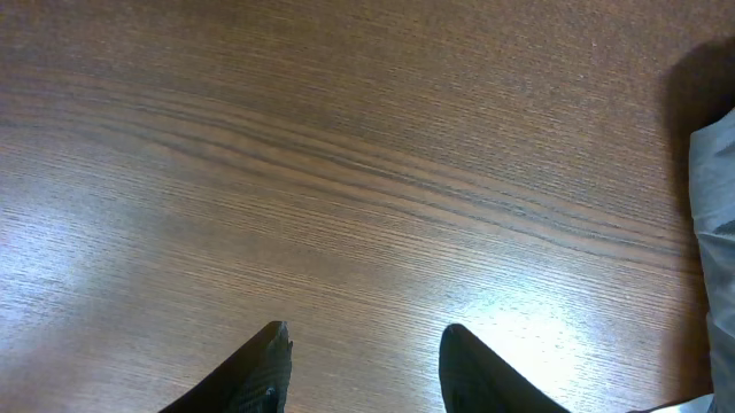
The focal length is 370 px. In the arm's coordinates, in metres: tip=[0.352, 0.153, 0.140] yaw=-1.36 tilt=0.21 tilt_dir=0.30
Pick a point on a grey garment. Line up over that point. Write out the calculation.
Grey garment: at (713, 139)
Going straight down, the gripper lands at: (370, 209)
Error right in the image ≈ 0.183 m
Error up in the image ≈ 0.047 m
Image right, in the arm's axes = (cos(yaw), sin(yaw)) = (cos(-1.36), sin(-1.36)) = (0.209, -0.978)
Image up, in the arm's axes = (-sin(yaw), cos(yaw)) = (0.978, 0.209)
Move = error right · image right + error up · image up = 0.183 · (0.209, -0.978) + 0.047 · (0.978, 0.209) = (0.084, -0.169) m
Goal = tip + move = (0.352, 0.153) + (0.084, -0.169) = (0.436, -0.016) m
Distance to move = √(0.084² + (-0.169)²) = 0.189 m
Lined up before the move (within 0.02 m)? 0.189 ≥ 0.02, so no
